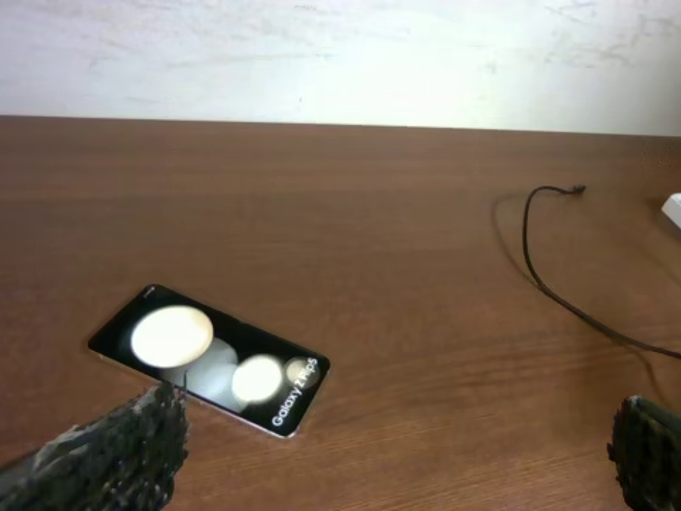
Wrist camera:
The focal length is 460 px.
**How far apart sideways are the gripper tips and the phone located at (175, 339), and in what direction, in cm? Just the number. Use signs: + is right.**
-17.7

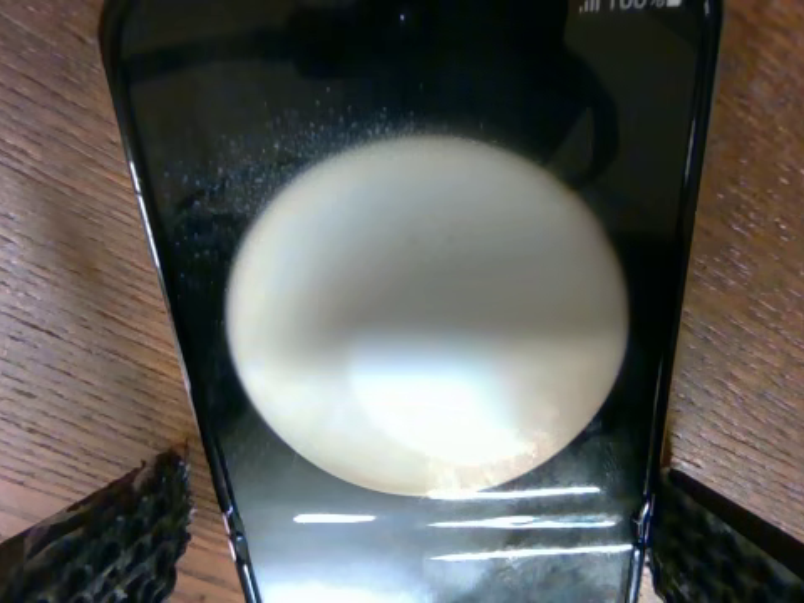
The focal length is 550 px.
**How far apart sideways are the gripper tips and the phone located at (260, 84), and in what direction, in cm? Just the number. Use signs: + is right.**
-2.1

